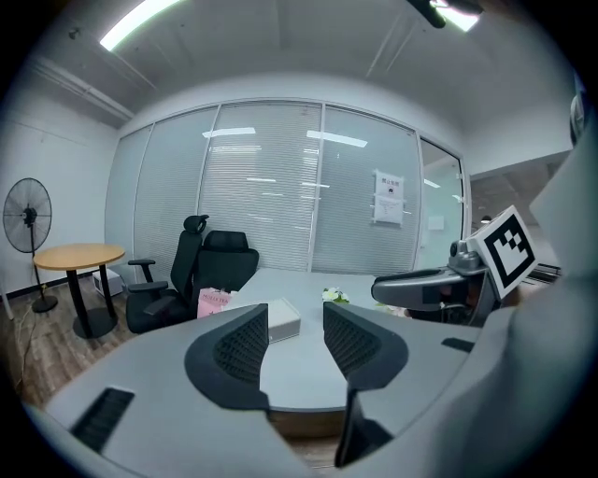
Operator: Work out how far point (306, 327) is from the camera's viewpoint. Reply in plain English.
Robot: The estimated depth of point (306, 327) from the camera is 481 millimetres.
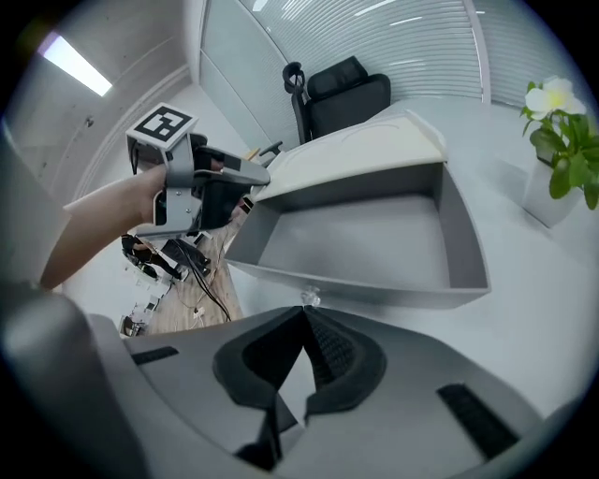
Operator: Work out how far the drawer seen at (355, 239) is from the camera's viewpoint. Reply in plain English.
Robot: The estimated depth of the drawer seen at (355, 239) from the camera is 159 millimetres.
